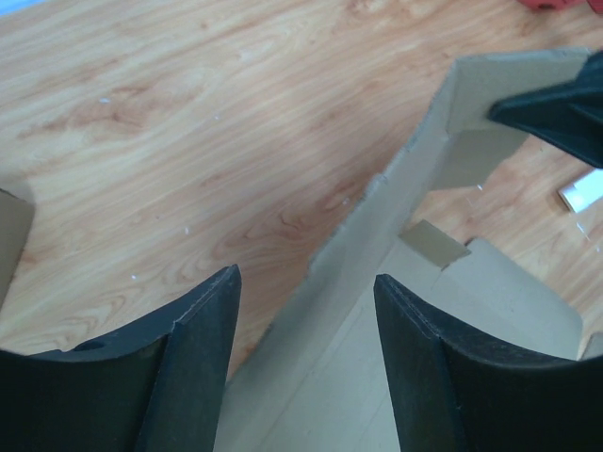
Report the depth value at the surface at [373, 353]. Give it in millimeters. Looks like 360mm.
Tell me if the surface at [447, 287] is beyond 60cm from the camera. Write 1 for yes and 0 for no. 0
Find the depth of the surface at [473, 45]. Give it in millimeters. Around 468mm.
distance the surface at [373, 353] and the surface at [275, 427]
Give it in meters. Best guess: 0.114m.
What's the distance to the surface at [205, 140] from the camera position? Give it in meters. It's 0.383m away.
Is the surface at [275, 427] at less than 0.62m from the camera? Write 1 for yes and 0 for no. 1
